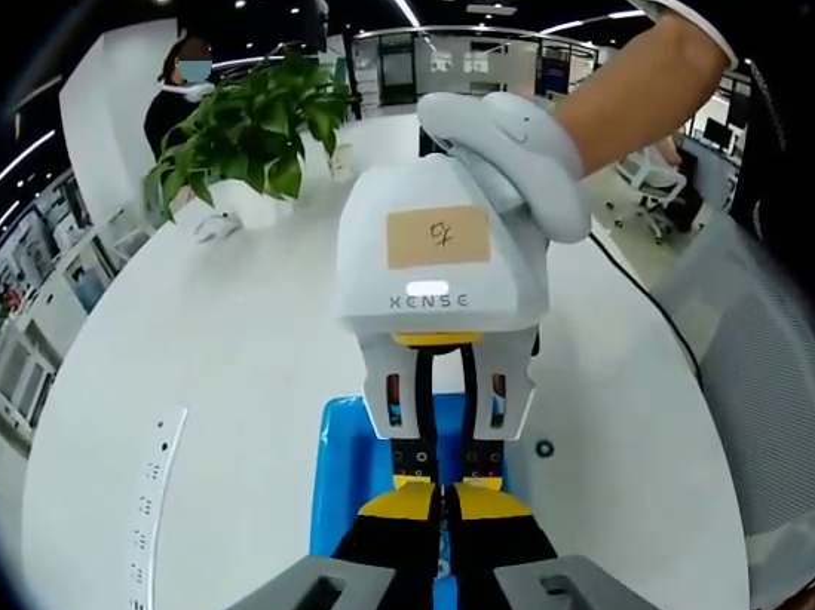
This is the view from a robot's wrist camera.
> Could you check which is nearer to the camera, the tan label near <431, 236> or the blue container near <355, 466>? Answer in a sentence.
Weighing the tan label near <431, 236> against the blue container near <355, 466> for camera distance, the nearer is the tan label.
